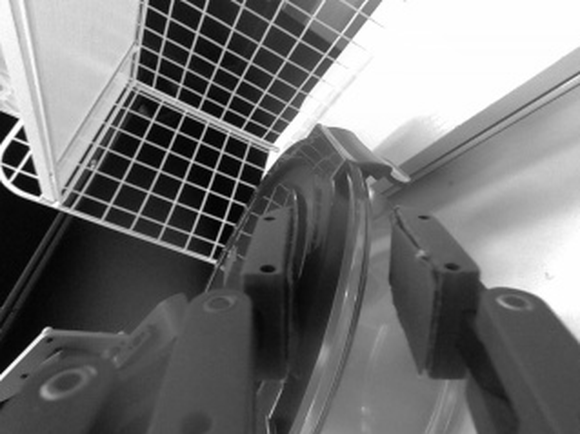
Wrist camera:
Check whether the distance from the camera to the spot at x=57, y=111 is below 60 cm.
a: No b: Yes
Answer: b
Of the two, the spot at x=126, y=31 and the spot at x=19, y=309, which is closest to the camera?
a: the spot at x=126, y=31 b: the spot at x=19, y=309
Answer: a
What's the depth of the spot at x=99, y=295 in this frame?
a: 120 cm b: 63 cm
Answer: a
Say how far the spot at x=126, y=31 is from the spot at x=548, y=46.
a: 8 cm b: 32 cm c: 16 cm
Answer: b
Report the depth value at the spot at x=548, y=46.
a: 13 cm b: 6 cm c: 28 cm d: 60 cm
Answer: a
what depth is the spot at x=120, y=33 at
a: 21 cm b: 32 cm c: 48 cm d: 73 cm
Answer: b
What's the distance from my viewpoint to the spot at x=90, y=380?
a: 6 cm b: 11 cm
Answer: a
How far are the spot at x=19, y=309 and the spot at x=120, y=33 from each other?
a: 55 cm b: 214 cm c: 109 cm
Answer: c
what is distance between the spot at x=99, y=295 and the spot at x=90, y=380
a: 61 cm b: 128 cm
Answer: b
